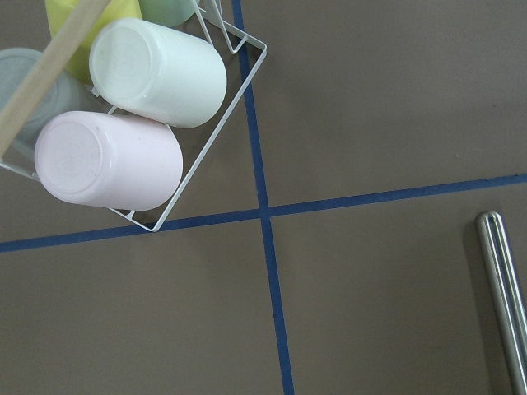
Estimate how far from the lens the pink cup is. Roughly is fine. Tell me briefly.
Looks like 23 centimetres.
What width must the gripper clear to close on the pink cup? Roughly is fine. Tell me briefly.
About 6 centimetres across.
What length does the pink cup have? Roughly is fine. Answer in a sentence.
It comes to about 10 centimetres.
